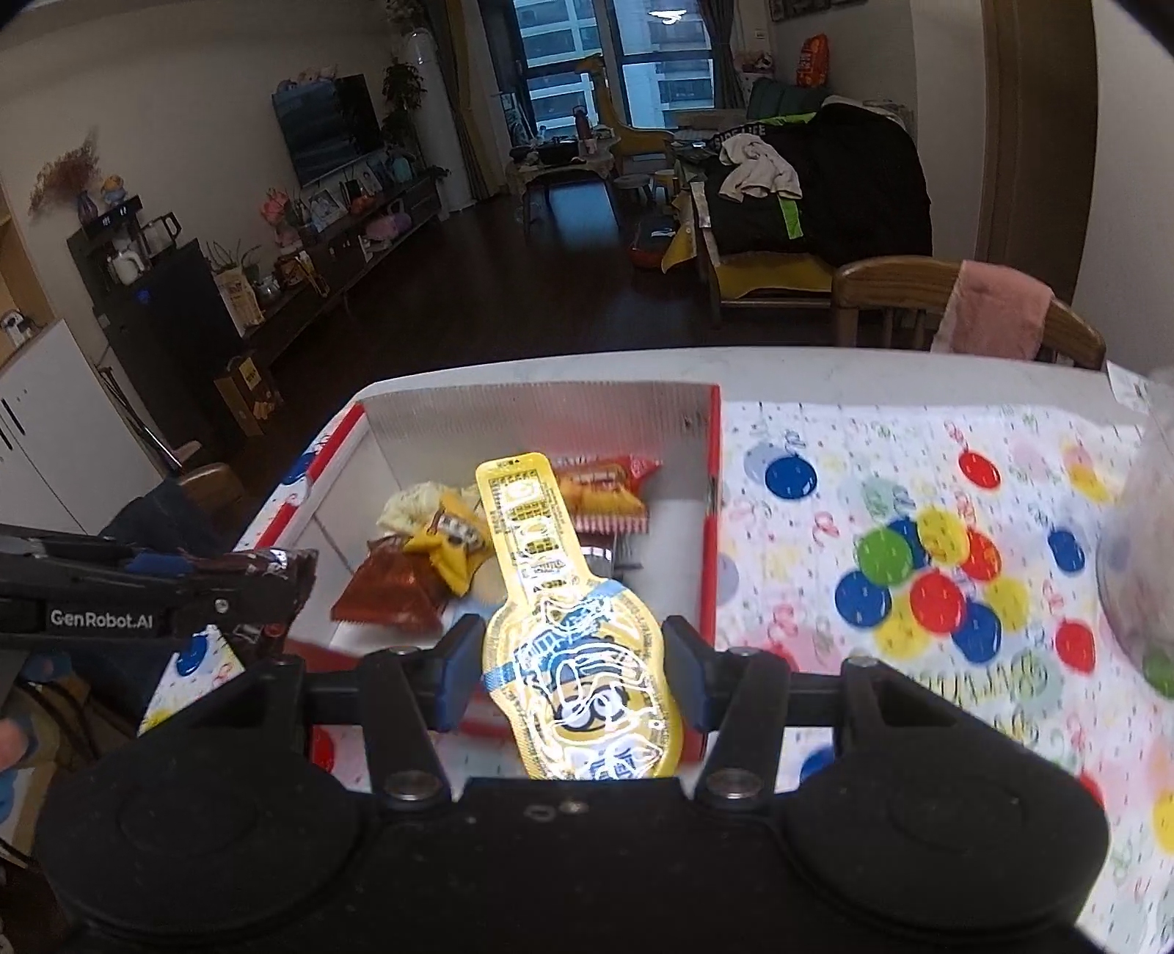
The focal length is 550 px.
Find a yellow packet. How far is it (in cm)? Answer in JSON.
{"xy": [454, 541], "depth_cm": 35.8}
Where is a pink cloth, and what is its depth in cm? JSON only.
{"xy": [996, 310], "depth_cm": 57.2}
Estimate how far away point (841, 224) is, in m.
1.50
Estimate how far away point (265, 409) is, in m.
2.13
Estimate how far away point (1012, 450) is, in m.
0.38
